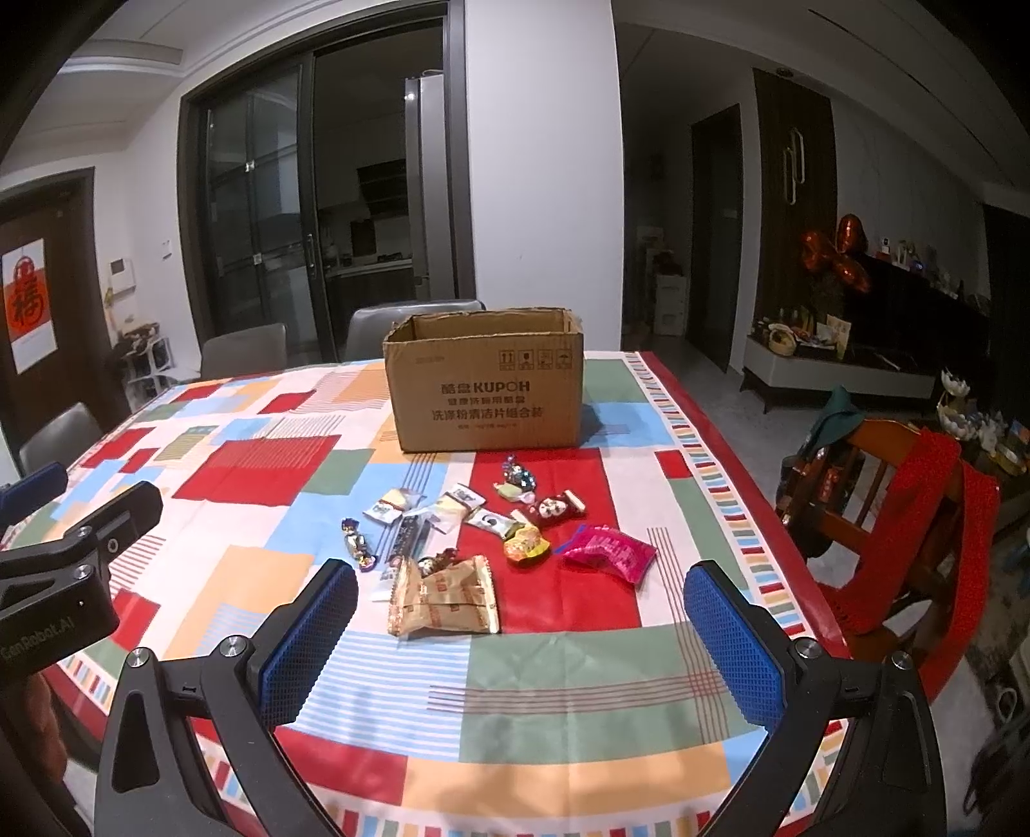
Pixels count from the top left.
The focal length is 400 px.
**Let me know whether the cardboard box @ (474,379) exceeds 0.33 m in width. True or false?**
false

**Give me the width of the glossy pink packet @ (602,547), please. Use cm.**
3.8 cm

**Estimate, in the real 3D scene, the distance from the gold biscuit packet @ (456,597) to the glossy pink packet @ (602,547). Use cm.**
12.8 cm

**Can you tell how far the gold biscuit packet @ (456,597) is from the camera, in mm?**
281 mm

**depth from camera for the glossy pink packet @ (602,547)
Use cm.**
32.2 cm

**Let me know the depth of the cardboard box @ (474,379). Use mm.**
454 mm

